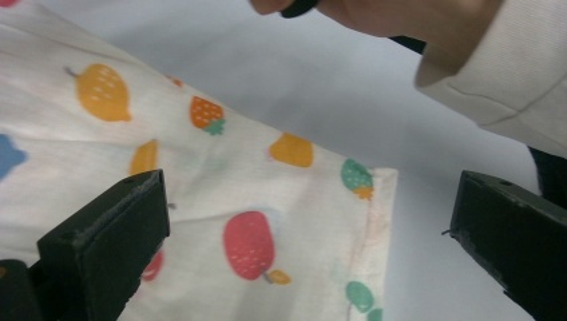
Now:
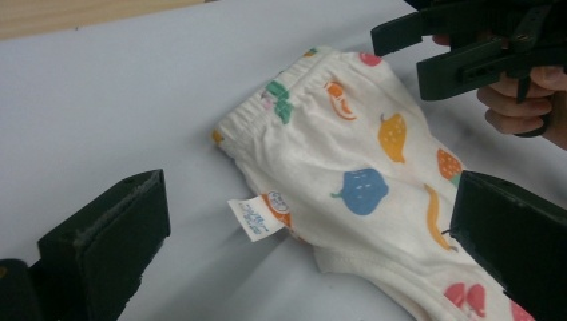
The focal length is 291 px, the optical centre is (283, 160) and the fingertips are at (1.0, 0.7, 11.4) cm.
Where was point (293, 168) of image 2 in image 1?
out of view
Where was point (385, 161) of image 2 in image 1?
[81, 124]
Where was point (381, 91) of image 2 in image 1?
[40, 38]
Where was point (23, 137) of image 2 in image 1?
out of view
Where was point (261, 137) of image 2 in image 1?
out of view
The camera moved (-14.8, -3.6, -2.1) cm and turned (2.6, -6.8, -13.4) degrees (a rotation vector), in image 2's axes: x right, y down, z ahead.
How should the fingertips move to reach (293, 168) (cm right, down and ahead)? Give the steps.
In image 1: out of view, so can't triangulate
Depth by eye ≈ 14.7 cm
Right of the camera = (x − centre x) × depth ÷ focal length = (293 − 283) × 14.7 ÷ 291 = 0.5 cm
Down from the camera = (y − centre y) × depth ÷ focal length = (168 − 160) × 14.7 ÷ 291 = 0.4 cm
Offset = (right, down, depth) − fingertips = (0.5, 0.4, 14.7) − (1.0, 0.7, 11.4) = (-0.5, -0.3, 3.3) cm
Between the fingers? no
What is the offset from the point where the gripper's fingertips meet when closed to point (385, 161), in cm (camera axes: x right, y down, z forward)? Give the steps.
In image 1: (81, 124)
Lens distortion: small
Without the rotation = (81, 124) rotated by (-2.6, 6.8, 13.4) degrees = (140, 101)
Disparity in x = 140 − 385 = -245 px
Pixels from centre = 140 − 283 = -143 px
Depth = (focal length × move right − pixels from centre × move ahead) ÷ disparity = (291 × (-14.8) − (-143) × (-2.1)) ÷ (-245) = (-4306.8 − 300.3) ÷ (-245) = -4607.1 ÷ (-245) = 18.8 cm
Right of the camera = (x − centre x) × depth ÷ focal length = (385 − 283) × 18.8 ÷ 291 = 6.6 cm
Down from the camera = (y − centre y) × depth ÷ focal length = (161 − 160) × 18.8 ÷ 291 = 0.1 cm
Offset = (right, down, depth) − fingertips = (6.6, 0.1, 18.8) − (1.0, 0.7, 11.4) = (5.6, -0.6, 7.4) cm
Between the fingers? no
